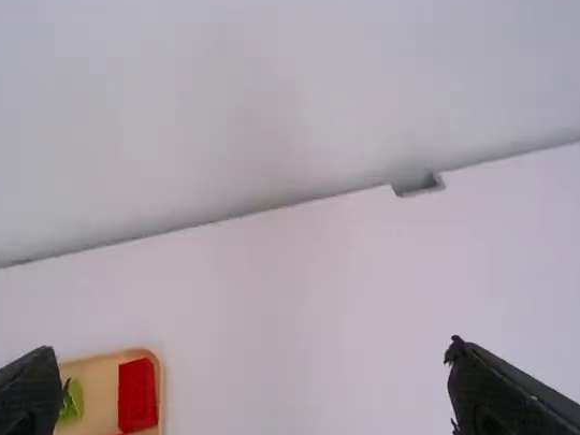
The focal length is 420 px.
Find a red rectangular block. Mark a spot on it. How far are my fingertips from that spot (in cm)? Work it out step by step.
Where the fingertips would meet: at (255, 367), depth ≈ 9.5 cm
Red rectangular block: at (138, 394), depth ≈ 40.6 cm
Ahead = object depth − fingertip depth = 40.6 − 9.5 = 31.1 cm
Right of the fingertips ≈ -11.2 cm
Down from the fingertips ≈ 14.0 cm
Distance = √(ahead² + right² + down²) = √(31.1² + (-11.2)² + 14.0²) = 35.9 cm
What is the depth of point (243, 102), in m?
0.50
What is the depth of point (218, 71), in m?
0.47
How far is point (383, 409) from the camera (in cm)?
38.2
